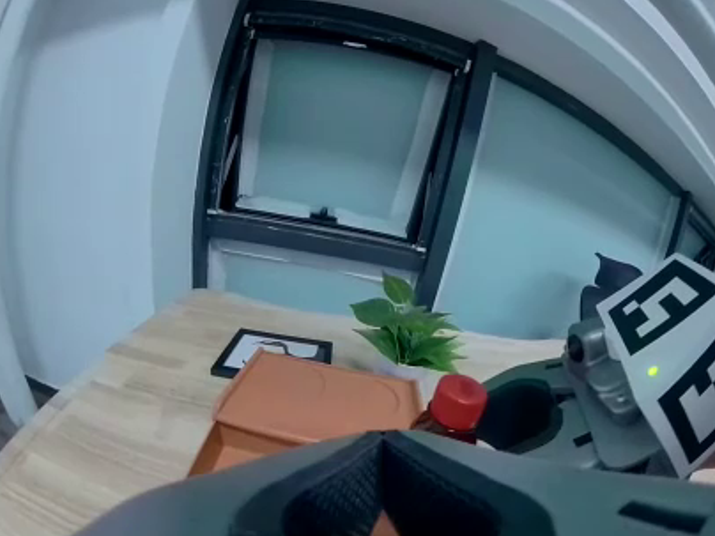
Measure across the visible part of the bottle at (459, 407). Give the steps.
True span ≈ 3.1 cm
Edge pixels: (430, 400), (482, 413)
Span in pixels = √((482 − 430)² + (413 − 400)²) = 54 px
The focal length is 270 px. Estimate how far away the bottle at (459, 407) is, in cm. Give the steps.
Distance = focal length × true span / span in pixels = 270 × 3.1 / 54 = 15.5 cm
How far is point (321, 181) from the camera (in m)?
1.093
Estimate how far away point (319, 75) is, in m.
0.879
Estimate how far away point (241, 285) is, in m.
1.078
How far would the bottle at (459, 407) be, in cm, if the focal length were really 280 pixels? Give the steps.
Distance = focal length × true span / span in pixels = 280 × 3.1 / 54 = 16.1 cm
